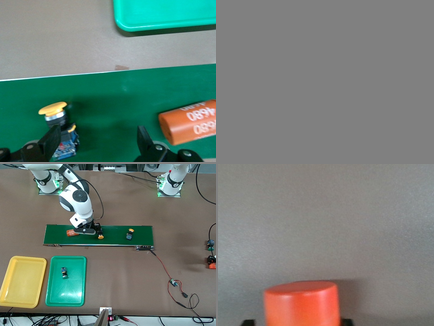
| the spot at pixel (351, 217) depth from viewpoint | 16.7 cm |
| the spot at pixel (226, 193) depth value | 18.0 cm |
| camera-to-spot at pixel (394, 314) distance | 16.2 cm |
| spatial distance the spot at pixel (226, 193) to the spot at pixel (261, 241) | 4.8 cm |
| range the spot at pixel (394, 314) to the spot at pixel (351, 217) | 7.3 cm |
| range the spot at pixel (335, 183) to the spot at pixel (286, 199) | 3.8 cm |
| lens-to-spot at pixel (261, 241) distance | 17.5 cm |
